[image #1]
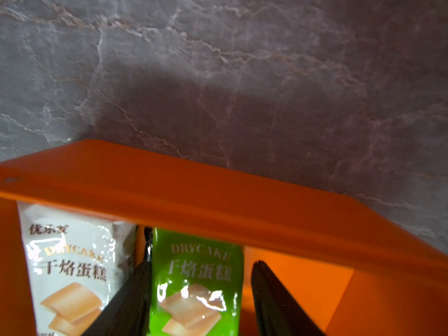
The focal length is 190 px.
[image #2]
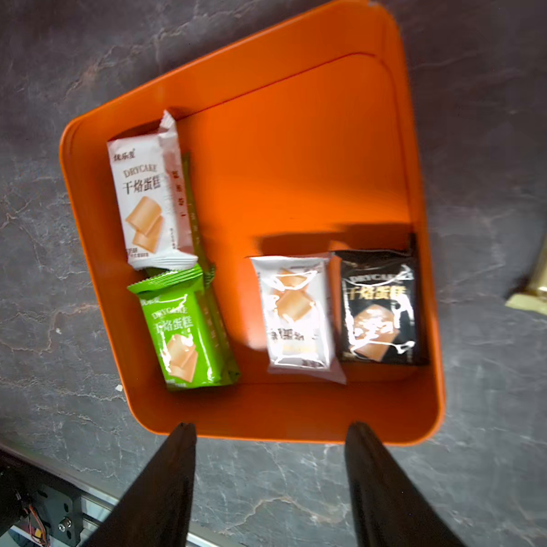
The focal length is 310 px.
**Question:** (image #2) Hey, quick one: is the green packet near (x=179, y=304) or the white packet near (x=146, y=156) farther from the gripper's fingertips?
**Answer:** the white packet

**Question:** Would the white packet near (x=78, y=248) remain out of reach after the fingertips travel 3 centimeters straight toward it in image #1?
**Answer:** yes

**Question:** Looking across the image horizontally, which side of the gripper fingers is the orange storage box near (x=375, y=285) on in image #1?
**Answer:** right

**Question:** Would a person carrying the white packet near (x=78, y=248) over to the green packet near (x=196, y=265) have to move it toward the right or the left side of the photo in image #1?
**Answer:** right

